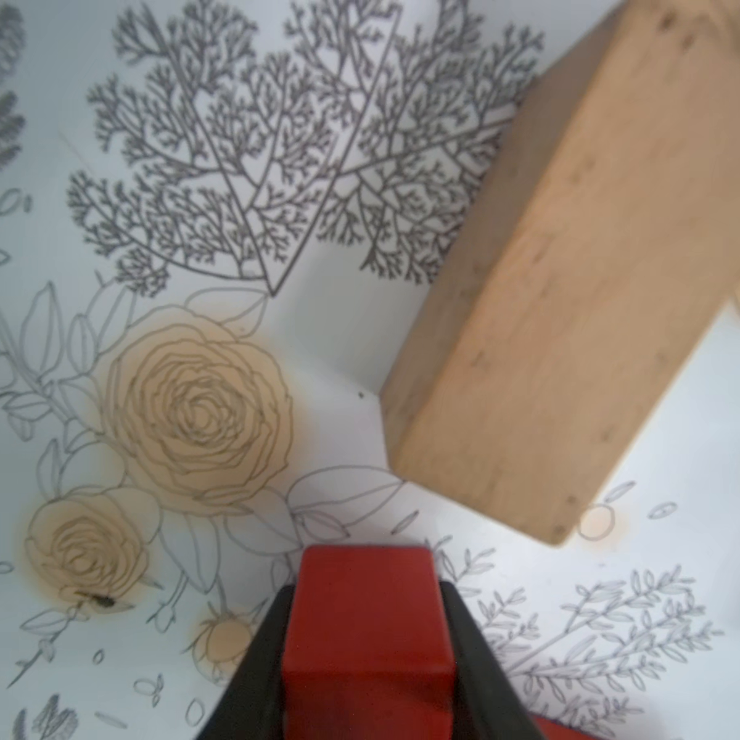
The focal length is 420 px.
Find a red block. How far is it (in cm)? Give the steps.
Position in the image: (368, 671)
Opposite edges: (285, 643), (450, 643)
Span in the image = 450 - 285 = 165 px
True span ≈ 2.9 cm
Depth = focal length * true span / span in the image = 420 * 2.9 / 165 = 7.4 cm
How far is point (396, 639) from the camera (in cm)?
7.4
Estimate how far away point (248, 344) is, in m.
0.082
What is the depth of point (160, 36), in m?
0.069
